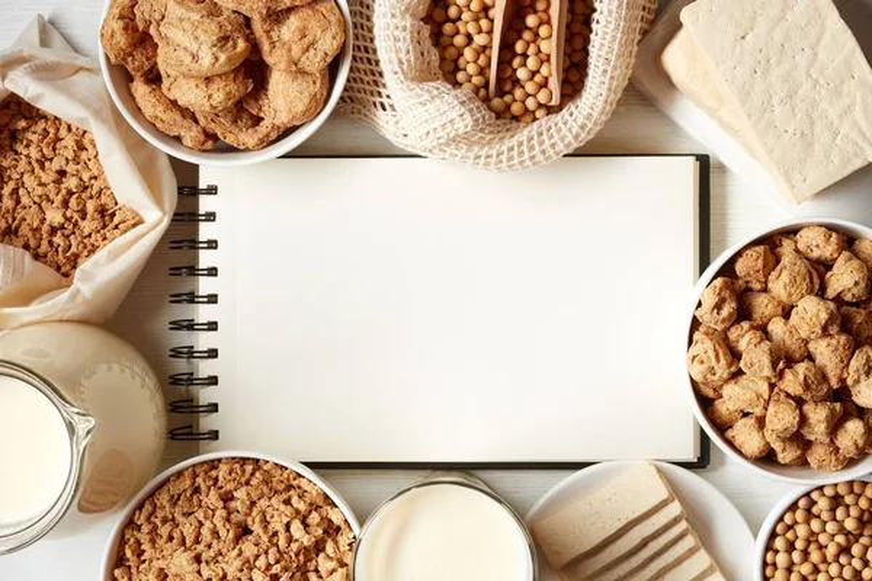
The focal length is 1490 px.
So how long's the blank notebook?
23.0 cm.
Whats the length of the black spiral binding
11.8 cm.
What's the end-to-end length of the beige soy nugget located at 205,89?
3.8 cm.
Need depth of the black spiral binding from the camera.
70.4 cm.
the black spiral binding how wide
2.1 cm.
